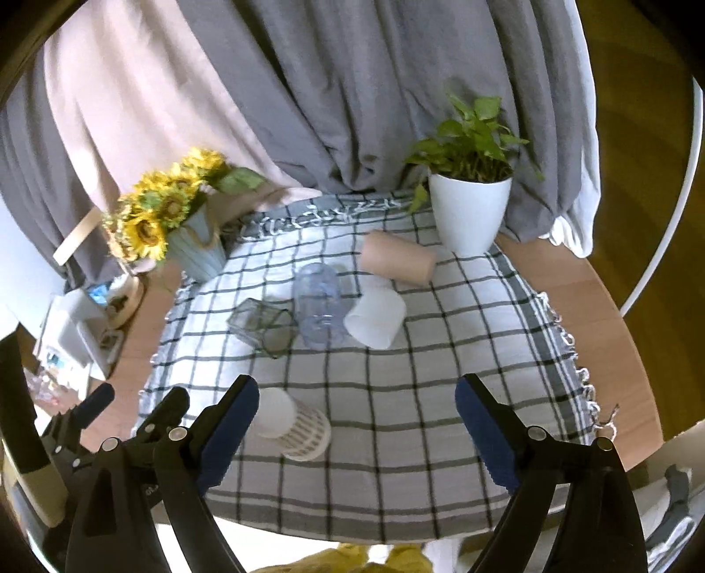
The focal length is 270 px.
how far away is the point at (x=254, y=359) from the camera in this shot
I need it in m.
I'd estimate 0.394 metres.
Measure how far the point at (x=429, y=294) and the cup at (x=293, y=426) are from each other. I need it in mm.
About 281 millimetres.
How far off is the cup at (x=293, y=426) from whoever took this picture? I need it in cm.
Depth: 23.7 centimetres.
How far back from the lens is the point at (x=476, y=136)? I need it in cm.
That's 28.4 centimetres.
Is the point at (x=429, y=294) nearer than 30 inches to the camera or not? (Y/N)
Y
